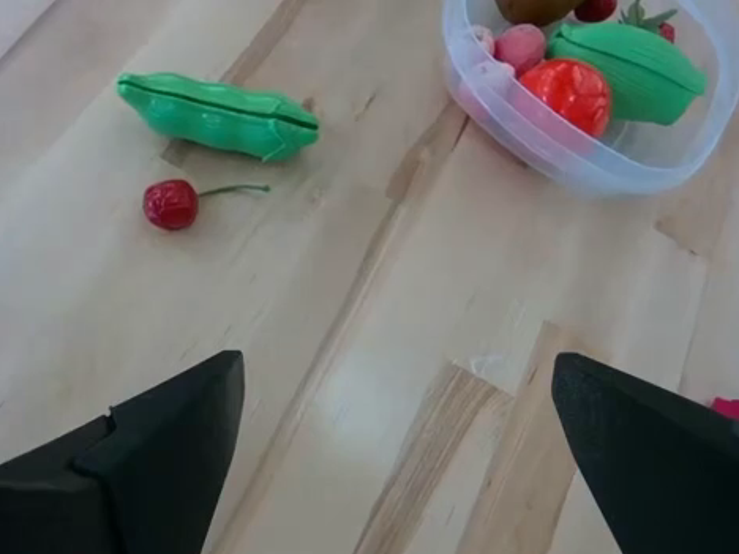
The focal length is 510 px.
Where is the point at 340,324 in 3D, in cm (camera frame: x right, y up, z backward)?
(-1.4, -2.3, -25.0)

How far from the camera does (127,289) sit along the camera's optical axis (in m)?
0.231

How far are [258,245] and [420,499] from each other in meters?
0.143

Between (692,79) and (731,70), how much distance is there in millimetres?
114

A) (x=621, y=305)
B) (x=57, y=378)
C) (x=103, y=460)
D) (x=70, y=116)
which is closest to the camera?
(x=103, y=460)

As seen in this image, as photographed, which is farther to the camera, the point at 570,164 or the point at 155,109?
the point at 570,164

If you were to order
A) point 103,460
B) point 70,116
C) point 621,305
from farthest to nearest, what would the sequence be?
point 621,305 > point 70,116 > point 103,460

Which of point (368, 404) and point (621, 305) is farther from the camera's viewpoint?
point (621, 305)

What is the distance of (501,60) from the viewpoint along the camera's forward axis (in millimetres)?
293

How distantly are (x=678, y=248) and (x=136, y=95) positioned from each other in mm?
311

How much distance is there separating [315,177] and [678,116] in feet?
0.694

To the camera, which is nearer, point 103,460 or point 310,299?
point 103,460

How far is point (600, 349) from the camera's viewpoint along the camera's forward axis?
11.05 inches

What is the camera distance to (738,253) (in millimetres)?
324

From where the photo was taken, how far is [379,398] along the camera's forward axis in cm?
24.5

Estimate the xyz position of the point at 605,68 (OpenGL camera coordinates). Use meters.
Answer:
(0.129, 0.114, -0.283)

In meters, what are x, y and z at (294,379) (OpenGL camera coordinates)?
(-0.035, -0.048, -0.238)

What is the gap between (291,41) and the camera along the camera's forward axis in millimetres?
288

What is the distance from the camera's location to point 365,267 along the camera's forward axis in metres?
0.261

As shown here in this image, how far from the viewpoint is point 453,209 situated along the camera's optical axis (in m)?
0.283

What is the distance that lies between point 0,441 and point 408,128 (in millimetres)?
246

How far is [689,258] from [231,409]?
1.022 feet

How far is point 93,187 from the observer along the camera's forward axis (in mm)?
240
